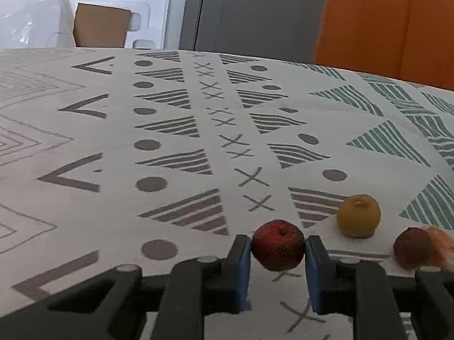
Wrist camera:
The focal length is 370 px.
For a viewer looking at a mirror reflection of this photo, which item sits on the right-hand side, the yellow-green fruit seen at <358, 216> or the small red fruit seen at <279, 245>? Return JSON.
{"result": "the small red fruit"}
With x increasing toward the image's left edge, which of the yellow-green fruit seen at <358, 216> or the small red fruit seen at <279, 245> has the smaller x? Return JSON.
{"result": "the yellow-green fruit"}
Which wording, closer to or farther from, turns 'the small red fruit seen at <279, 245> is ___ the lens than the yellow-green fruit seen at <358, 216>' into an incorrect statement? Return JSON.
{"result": "farther from"}
